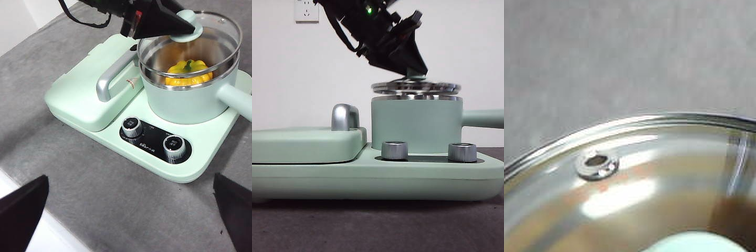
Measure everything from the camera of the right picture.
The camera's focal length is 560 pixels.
<question>Give the depth of point [718, 103] relative to the camera. Use inches.</question>
<answer>I'd estimate 15.5 inches.</answer>
<question>Work out how far point [602, 33] is from the camera's viewpoint. Use inches.</question>
<answer>The camera is 17.6 inches from point [602, 33].</answer>
<question>Distance to point [665, 56] exceeds distance to point [504, 213] by how much, in inches?</question>
<answer>It's 10.3 inches farther away.</answer>
<question>how about point [635, 74], is it farther than 40 inches from the camera
Reply YES or NO.</question>
<answer>NO.</answer>
<question>Between point [703, 44] and point [602, 33], what's the distance, in inches?</question>
<answer>Roughly 3.2 inches.</answer>
<question>Could you tell me how far apart point [504, 213] and point [665, 56] really are, in inches?</question>
<answer>My estimate is 11.0 inches.</answer>
<question>What distance separates point [703, 44] from the camera, in inches?</question>
<answer>Maybe 17.0 inches.</answer>
<question>Point [722, 204] is less than 5 inches from camera, true? Reply YES or NO.</question>
<answer>NO.</answer>
